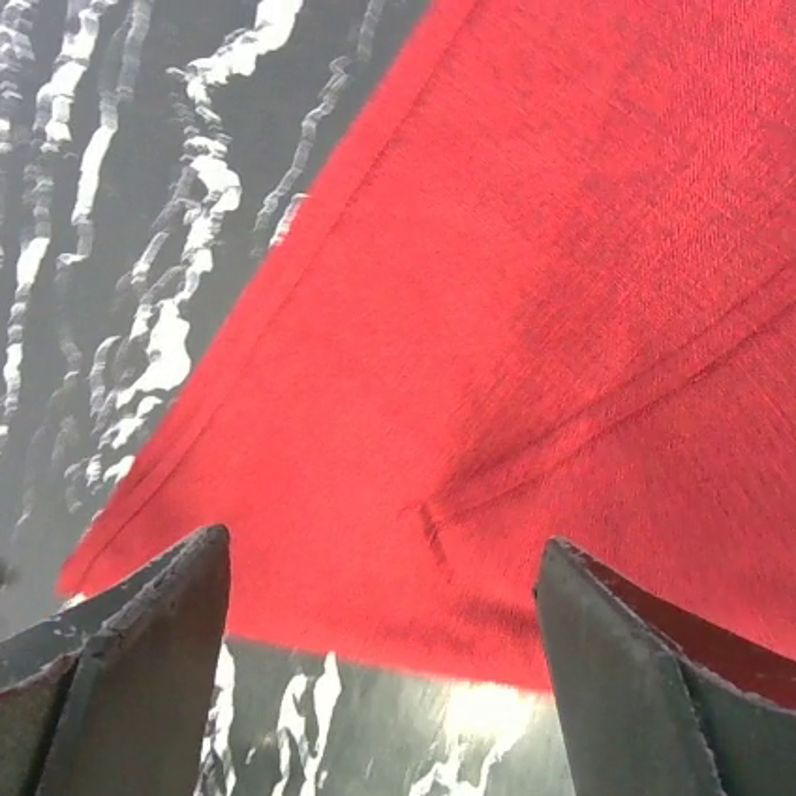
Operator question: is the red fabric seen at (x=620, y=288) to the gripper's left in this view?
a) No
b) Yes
a)
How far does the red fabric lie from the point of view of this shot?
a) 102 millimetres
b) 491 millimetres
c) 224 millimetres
c)
